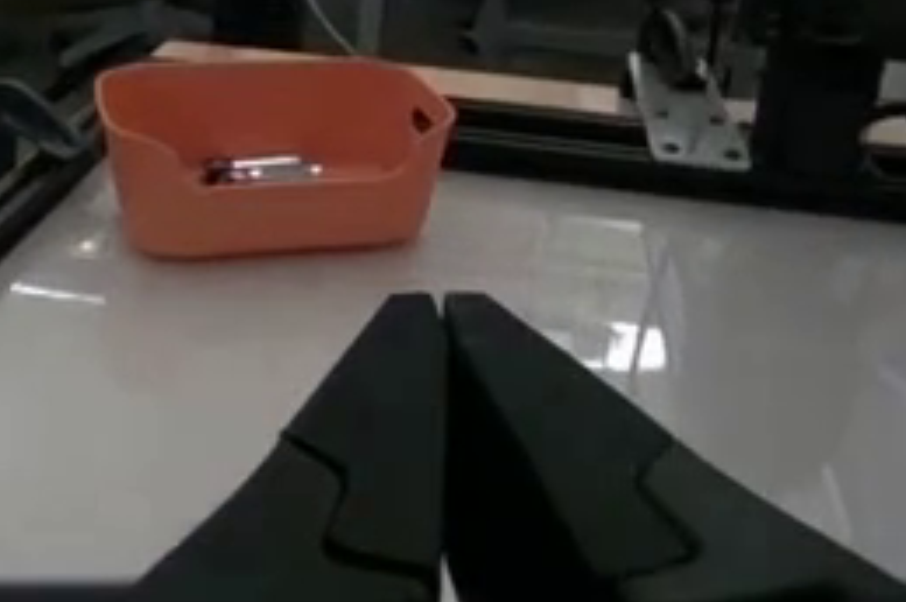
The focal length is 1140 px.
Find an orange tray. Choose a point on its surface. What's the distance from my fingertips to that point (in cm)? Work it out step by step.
Where the fingertips would meet: pixel (430, 348), depth ~ 11.0 cm
Orange tray: pixel (355, 117), depth ~ 56.9 cm
Ahead = object depth - fingertip depth = 56.9 - 11.0 = 45.9 cm
Right of the fingertips ~ 0.5 cm
Down from the fingertips ~ -3.6 cm
Straight-line distance = sqrt(ahead**2 + right**2 + down**2) = sqrt(45.9**2 + 0.5**2 + (-3.6)**2) = 46.0 cm
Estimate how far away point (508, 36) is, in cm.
292.2
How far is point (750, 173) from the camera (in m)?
0.577
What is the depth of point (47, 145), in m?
0.547
